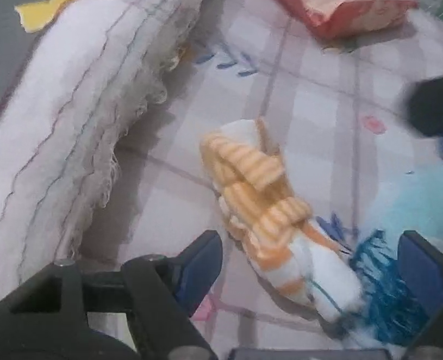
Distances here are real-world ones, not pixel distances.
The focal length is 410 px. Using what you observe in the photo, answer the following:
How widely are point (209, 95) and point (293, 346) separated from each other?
0.185 metres

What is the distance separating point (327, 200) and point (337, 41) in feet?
0.704

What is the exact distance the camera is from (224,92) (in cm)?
30.5

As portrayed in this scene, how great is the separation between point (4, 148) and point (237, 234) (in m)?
0.130

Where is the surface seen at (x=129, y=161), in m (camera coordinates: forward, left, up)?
(0.244, 0.056, 0.011)

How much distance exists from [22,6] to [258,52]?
20.8 centimetres

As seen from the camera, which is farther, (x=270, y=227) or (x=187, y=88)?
(x=187, y=88)

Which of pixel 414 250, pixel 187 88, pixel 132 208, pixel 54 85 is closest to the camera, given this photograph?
pixel 414 250

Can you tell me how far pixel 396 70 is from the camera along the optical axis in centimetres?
39.7

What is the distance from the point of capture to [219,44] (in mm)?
337

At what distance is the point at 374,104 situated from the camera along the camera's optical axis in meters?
0.349

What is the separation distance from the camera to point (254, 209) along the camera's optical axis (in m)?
0.214

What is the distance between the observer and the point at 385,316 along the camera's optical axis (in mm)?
202

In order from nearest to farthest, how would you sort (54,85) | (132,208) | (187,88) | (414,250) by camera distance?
(414,250), (54,85), (132,208), (187,88)

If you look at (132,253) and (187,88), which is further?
(187,88)

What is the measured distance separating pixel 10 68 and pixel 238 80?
7.20 inches

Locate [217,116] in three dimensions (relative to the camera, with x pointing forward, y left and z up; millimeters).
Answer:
(289, 4, 45)

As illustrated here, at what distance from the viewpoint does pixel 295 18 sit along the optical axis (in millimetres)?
406

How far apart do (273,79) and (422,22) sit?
1.087ft

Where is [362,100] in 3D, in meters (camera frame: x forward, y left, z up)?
(0.348, -0.127, 0.072)

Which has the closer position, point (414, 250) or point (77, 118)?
point (414, 250)

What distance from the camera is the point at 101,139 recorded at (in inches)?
7.91

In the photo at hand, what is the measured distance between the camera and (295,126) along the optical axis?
0.305 m
